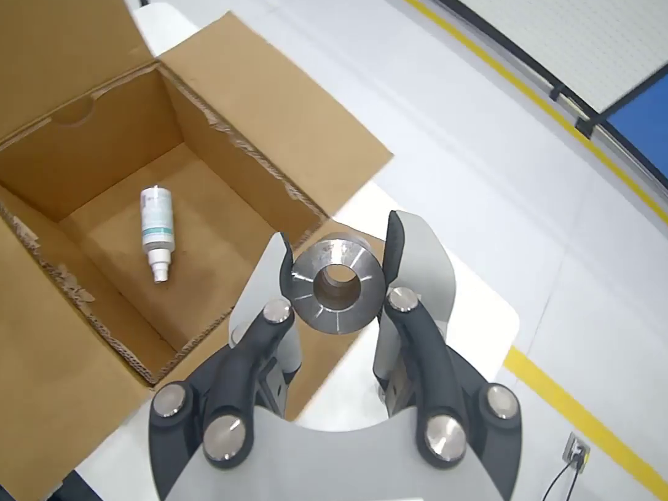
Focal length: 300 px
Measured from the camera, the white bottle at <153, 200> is 0.399 m away.
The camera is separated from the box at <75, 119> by 0.326 m.
